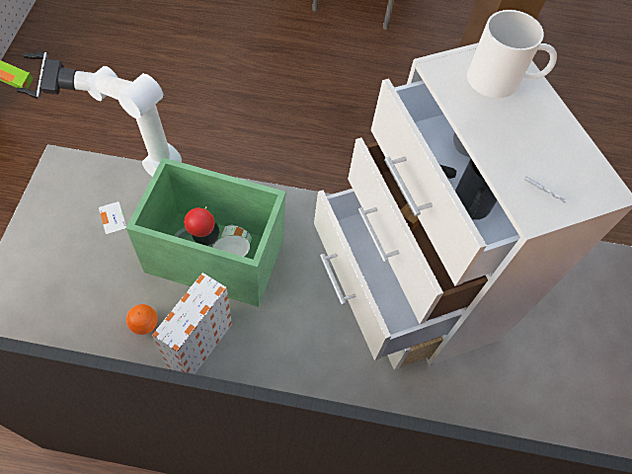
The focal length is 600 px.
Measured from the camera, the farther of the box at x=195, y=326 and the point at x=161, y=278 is the point at x=161, y=278.
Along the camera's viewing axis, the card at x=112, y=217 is 1.5 m out.
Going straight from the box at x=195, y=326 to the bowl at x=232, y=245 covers 0.3 m.
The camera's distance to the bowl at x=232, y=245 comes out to 1.4 m.
